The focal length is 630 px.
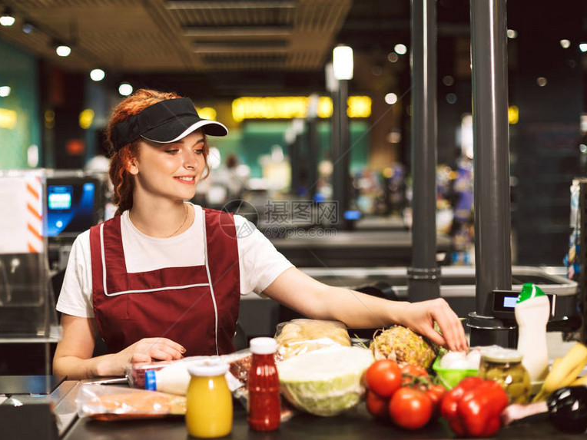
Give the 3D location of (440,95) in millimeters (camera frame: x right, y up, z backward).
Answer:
(3680, 3115, -15925)

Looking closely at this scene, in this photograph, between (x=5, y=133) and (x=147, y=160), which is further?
(x=5, y=133)

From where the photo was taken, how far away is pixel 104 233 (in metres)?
2.04

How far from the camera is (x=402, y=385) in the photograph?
1267 millimetres

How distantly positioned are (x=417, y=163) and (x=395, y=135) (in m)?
21.5

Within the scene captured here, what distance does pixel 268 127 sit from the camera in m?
22.4

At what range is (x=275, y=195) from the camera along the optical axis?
641 inches

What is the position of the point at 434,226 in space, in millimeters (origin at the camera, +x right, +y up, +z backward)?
(740, -32, -3342)

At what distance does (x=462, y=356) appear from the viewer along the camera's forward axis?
1431 mm

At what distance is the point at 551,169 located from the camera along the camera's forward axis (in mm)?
8306

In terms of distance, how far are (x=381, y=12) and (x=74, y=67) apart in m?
7.26

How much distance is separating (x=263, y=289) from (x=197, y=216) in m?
0.34

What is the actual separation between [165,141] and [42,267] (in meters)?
0.78

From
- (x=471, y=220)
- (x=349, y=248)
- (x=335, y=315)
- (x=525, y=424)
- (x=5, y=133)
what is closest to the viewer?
(x=525, y=424)

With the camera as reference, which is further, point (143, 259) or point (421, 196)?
point (421, 196)

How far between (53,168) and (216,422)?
15.3m

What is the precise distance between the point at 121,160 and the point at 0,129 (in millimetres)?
9761

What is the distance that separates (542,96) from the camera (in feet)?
27.4

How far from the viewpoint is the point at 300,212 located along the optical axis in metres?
2.09

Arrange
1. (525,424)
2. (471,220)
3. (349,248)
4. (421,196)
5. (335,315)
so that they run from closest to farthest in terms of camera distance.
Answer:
(525,424), (335,315), (421,196), (349,248), (471,220)

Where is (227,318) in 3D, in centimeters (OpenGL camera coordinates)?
(-22, -32, -208)

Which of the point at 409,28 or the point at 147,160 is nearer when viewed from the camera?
the point at 147,160

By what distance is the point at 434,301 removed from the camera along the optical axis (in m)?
1.62
